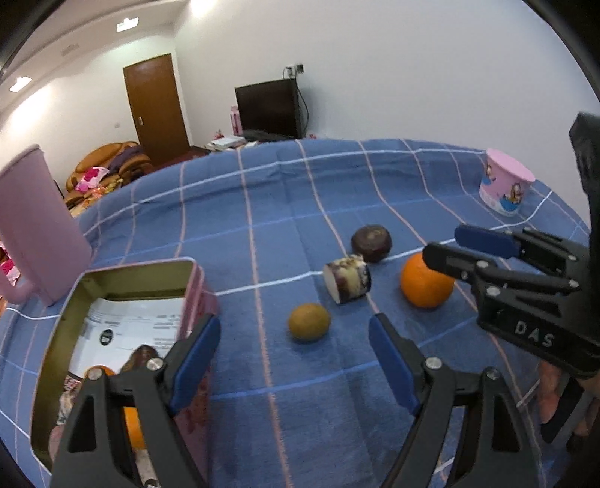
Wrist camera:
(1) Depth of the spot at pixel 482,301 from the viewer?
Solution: Close to 3.0 in.
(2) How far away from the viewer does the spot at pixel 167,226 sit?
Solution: About 10.8 in from the camera.
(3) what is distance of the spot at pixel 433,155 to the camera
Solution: Estimated at 11.9 in.
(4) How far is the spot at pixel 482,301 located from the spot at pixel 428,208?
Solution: Roughly 9.2 in in a straight line.
